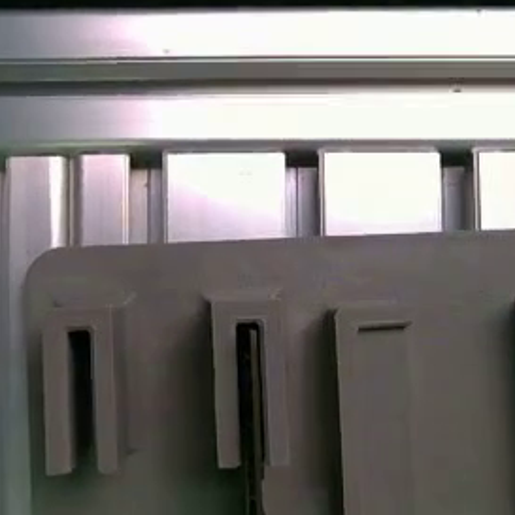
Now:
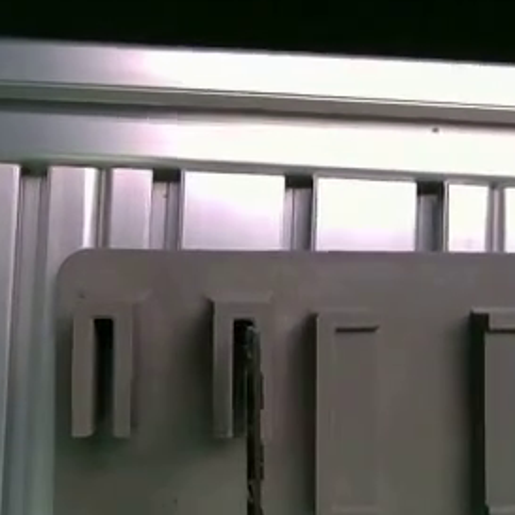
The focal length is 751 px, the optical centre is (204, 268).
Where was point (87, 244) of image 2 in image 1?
[57, 243]
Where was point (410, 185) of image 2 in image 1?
[432, 156]
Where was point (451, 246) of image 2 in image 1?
[485, 223]
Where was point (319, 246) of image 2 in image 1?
[330, 231]
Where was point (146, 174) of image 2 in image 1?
[121, 159]
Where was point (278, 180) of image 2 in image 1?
[277, 157]
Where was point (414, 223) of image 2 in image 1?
[439, 199]
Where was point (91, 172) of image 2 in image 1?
[57, 161]
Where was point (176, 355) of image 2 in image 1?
[169, 370]
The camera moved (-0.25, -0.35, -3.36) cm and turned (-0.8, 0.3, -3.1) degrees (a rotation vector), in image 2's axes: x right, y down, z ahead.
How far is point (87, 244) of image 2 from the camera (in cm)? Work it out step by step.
Match in image 1: (57, 243)
Lens distortion: small
Without the rotation = (57, 243) rotated by (0.8, -0.3, 3.1) degrees = (55, 224)
Parallax in x = 55 - 87 = -32 px
Pixels from centre = 55 - 204 = -149 px
Depth = (focal length * move right - pixels from centre * move ahead) / parallax = (751 * (-0.25) - (-149) * (-3.36)) / (-32) = (-187.75 - 500.64) / (-32) = -688.39 / (-32) = 21.5 cm
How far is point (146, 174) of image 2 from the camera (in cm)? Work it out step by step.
Match in image 1: (121, 159)
Lens distortion: small
Without the rotation = (121, 159) rotated by (0.8, -0.3, 3.1) degrees = (123, 144)
Parallax in y = 144 - 174 = -30 px
Pixels from centre = 144 - 268 = -124 px
Depth = (focal length * move down - pixels from centre * move ahead) / parallax = (751 * (-0.35) - (-124) * (-3.36)) / (-30) = (-262.85 - 416.64) / (-30) = -679.49 / (-30) = 22.6 cm
